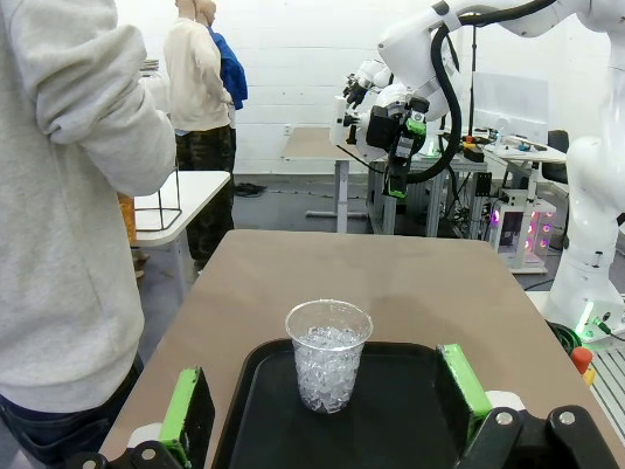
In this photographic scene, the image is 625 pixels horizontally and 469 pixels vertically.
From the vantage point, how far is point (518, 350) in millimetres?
550

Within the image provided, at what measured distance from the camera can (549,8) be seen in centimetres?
54.3

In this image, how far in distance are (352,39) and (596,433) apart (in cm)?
400.1

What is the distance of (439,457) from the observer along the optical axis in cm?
38.4

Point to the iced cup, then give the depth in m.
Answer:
[327,353], 0.399 m

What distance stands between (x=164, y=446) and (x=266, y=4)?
13.385 ft

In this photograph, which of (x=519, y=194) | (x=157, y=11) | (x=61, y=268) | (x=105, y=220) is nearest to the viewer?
(x=61, y=268)

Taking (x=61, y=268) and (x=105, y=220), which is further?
(x=105, y=220)

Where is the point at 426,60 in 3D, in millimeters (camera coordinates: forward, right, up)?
(655, 193, 293)

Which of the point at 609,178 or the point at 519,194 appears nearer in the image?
the point at 609,178

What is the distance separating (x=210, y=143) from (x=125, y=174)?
176.1 cm

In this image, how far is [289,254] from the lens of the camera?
829 millimetres

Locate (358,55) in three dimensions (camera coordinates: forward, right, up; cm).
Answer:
(366.5, 42.0, 165.1)

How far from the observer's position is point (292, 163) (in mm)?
4081

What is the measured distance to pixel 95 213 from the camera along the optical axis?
1.474 ft

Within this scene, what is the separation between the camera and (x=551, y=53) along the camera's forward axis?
3346 millimetres

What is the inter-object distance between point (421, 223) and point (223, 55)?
1737 millimetres

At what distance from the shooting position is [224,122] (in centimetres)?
215.0
